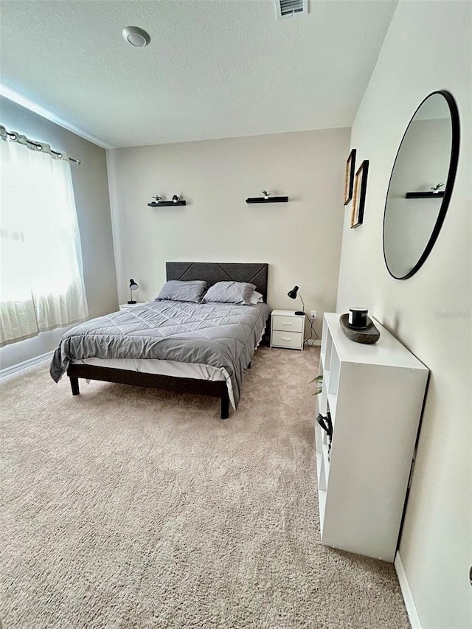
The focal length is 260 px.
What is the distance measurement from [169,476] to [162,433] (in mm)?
397

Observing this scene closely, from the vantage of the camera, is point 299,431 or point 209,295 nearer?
point 299,431

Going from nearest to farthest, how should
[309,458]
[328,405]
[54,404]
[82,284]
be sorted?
1. [328,405]
2. [309,458]
3. [54,404]
4. [82,284]

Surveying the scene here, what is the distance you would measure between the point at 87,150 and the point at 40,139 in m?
0.71

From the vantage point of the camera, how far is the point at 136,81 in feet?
7.61

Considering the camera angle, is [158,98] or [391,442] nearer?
[391,442]

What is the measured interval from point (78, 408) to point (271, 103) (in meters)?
3.38

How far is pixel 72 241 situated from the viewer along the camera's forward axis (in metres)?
3.30

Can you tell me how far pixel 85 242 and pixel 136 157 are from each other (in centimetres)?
145

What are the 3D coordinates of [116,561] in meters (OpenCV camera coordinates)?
(-0.51, 1.04, 1.12)

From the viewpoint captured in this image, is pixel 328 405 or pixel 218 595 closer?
pixel 218 595

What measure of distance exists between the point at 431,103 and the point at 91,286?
395 centimetres

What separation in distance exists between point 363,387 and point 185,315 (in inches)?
80.2

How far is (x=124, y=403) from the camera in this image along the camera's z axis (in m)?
2.25

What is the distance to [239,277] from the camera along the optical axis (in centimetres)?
375

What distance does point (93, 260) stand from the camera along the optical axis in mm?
3775

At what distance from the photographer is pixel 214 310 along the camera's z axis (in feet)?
9.93

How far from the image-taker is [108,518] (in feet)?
4.27

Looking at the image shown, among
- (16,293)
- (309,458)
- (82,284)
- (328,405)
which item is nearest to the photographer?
(328,405)

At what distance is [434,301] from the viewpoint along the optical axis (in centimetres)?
95

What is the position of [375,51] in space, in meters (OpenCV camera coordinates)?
(1.04, -1.95, 1.96)

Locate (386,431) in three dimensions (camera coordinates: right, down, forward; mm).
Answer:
(594, 462, 1044)

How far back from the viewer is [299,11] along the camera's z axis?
1.65 m
